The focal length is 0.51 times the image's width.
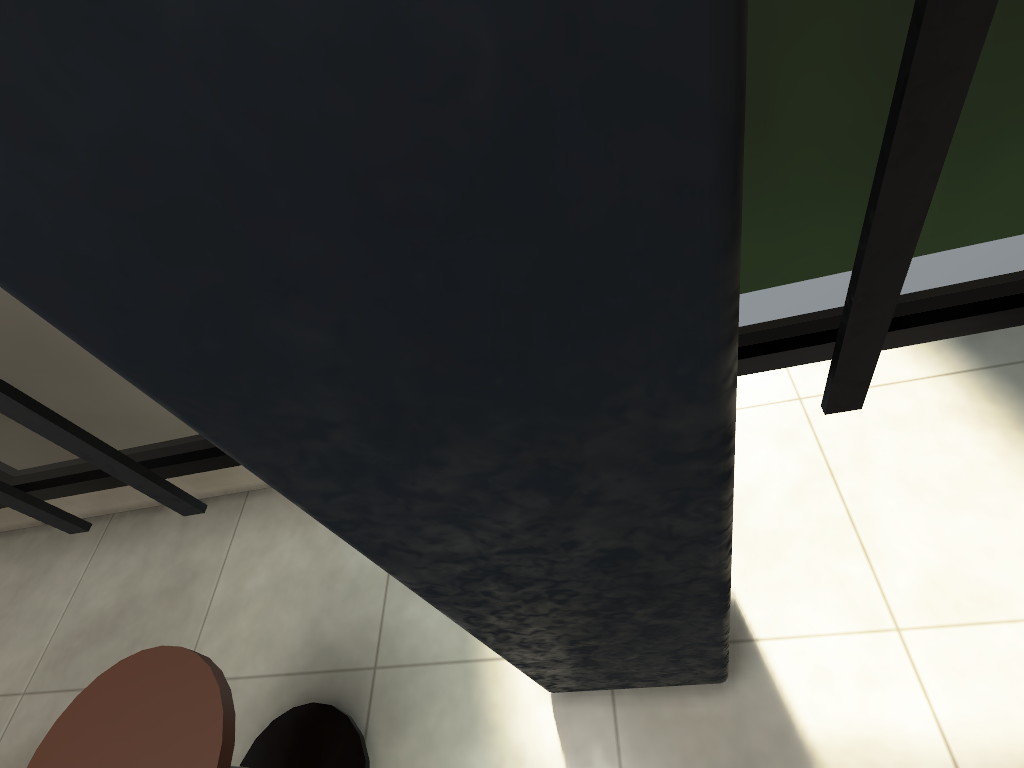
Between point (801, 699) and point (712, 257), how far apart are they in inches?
46.33

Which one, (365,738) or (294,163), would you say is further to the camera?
(365,738)

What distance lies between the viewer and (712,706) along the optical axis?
3.688 feet

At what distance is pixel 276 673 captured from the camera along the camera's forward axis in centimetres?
145.1

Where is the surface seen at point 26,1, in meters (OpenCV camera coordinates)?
(-0.170, -0.134, 0.189)

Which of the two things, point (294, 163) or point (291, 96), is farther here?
point (294, 163)

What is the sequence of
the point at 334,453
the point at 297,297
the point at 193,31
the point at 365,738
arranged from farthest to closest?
the point at 365,738
the point at 334,453
the point at 297,297
the point at 193,31

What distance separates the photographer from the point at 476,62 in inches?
8.05

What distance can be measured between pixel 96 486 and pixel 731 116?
1.67 meters

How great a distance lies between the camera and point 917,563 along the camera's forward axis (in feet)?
3.84

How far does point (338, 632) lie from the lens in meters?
1.47

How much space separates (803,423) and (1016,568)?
503 mm

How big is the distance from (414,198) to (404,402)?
159 mm

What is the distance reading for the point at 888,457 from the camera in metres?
1.32

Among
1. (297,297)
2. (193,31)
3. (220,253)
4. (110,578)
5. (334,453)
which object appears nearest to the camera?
(193,31)

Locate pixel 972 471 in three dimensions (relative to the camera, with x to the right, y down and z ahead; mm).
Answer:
(1068, 203, 1250)

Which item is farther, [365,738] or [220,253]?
[365,738]

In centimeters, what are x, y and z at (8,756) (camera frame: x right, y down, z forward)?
(-143.7, 106.3, 153.7)

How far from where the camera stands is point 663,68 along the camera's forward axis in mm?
206

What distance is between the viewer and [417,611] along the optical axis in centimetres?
144.1

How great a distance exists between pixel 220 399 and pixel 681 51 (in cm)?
33.8

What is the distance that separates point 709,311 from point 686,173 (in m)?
0.09

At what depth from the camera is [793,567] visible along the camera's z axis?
48.74 inches
